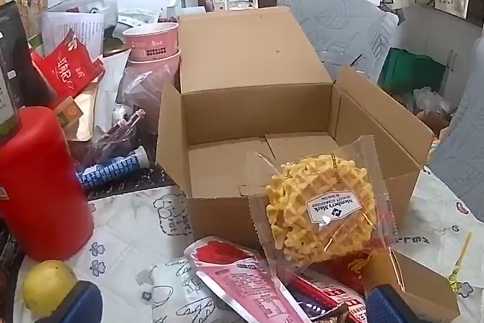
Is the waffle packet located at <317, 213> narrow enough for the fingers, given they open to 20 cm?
yes
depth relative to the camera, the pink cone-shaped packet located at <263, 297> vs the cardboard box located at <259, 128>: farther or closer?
closer
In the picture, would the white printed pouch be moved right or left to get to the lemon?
left
